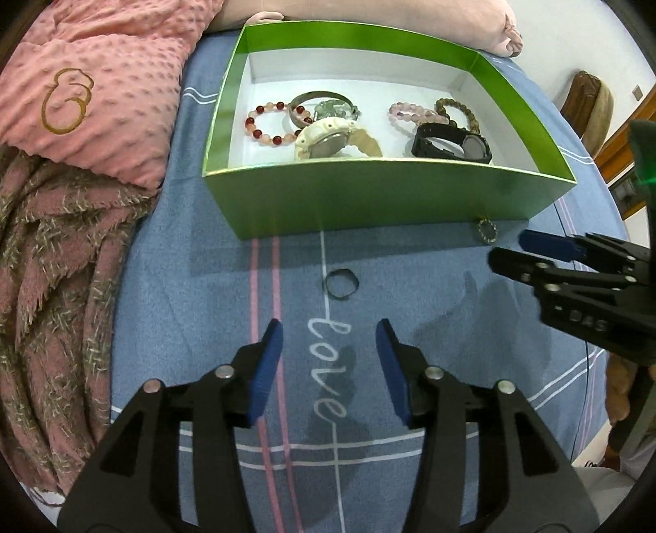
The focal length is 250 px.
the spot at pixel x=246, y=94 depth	7.7 inches.
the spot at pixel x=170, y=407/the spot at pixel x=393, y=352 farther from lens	The spot at pixel x=393, y=352.
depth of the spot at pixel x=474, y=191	5.5 inches.
